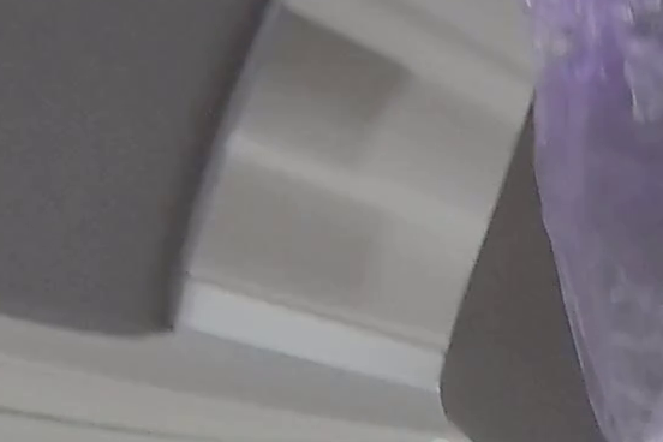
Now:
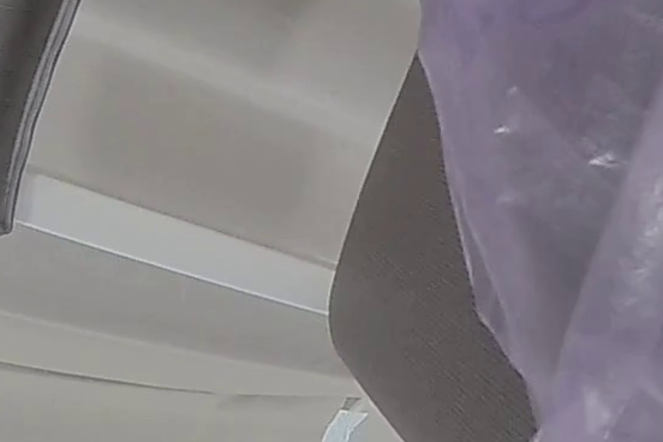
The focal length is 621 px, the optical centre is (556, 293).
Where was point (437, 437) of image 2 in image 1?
out of view
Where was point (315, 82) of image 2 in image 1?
[389, 175]
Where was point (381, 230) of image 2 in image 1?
[486, 325]
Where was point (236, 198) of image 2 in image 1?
[312, 272]
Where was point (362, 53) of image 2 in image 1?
[438, 150]
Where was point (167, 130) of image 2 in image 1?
[255, 216]
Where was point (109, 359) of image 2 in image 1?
[180, 413]
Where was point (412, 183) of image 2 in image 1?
[512, 290]
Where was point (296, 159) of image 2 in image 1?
[367, 238]
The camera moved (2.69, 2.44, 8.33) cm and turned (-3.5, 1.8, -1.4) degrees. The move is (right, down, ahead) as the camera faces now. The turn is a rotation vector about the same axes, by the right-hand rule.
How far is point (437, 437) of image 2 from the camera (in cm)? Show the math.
Same point in image 1: out of view, so can't triangulate
Depth ≈ 21.1 cm
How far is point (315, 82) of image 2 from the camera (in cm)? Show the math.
Same point in image 1: (389, 175)
Lens distortion: too large to triangulate
Depth ≈ 49.3 cm
